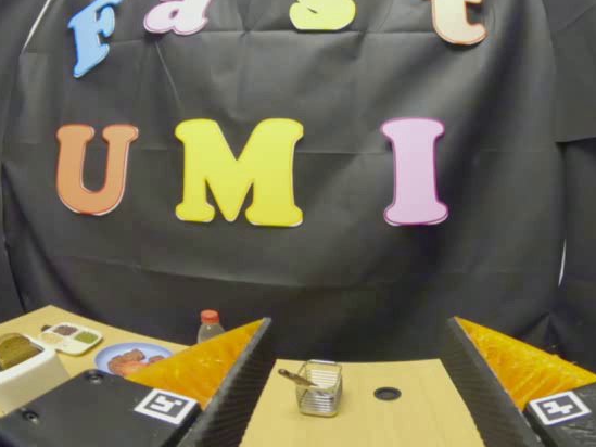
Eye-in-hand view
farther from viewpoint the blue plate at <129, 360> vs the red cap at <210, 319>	the blue plate
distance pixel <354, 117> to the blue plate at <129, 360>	0.934 meters
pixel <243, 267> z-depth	0.948 meters
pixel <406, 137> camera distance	0.831 meters
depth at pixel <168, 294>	0.983 meters
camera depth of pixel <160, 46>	0.908 meters
